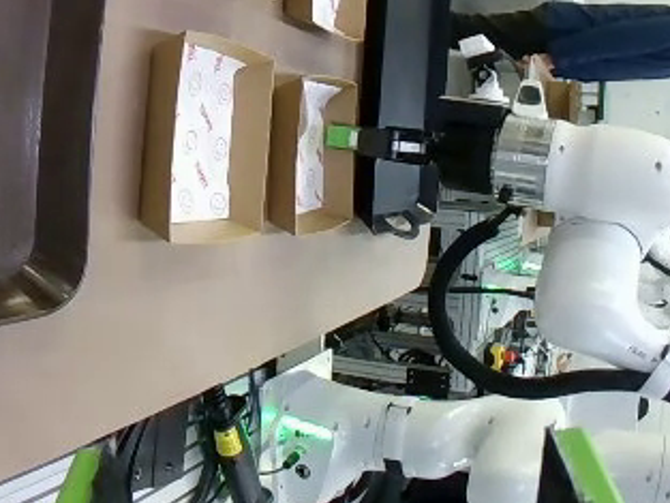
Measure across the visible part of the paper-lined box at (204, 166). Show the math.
Real size ≈ 15.7 cm
Opposite edges: (199, 242), (214, 37)
Apparent size = √((214 - 199)² + (242 - 37)²) = 206 px
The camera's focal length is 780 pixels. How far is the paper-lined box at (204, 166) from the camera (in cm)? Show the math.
Depth = focal length · real size / apparent size = 780 · 15.7 / 206 = 59.4 cm
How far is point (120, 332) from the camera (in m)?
0.509
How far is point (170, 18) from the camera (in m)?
0.539
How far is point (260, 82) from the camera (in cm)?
62.6
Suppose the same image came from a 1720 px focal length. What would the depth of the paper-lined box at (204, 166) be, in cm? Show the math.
Depth = focal length · real size / apparent size = 1720 · 15.7 / 206 = 131.1 cm
